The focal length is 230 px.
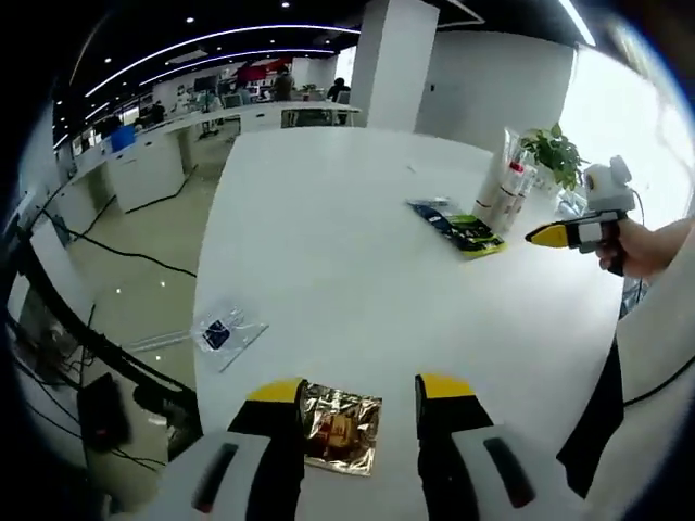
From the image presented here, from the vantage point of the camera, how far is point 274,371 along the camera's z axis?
0.161 metres

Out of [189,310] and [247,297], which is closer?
[247,297]

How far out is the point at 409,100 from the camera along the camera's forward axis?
2184mm

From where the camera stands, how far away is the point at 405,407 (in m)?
0.153

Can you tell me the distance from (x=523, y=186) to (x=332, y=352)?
1.336 feet

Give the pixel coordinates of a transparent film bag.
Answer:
(222, 333)

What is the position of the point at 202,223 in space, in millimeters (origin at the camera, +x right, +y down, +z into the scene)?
(-1222, -414, 1471)

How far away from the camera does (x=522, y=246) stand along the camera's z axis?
348mm

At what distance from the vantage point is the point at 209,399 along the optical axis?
0.132 m

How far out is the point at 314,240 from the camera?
0.277 metres

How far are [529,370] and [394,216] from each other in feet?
0.924

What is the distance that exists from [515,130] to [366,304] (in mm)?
2925

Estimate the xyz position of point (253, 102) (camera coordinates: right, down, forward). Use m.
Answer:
(-1.848, -3.066, 2.884)

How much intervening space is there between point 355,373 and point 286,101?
360.8 cm

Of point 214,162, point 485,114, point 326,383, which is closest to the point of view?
point 326,383

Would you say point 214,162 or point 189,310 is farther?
point 214,162

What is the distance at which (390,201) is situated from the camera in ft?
1.236

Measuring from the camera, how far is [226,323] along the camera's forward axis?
0.594 feet
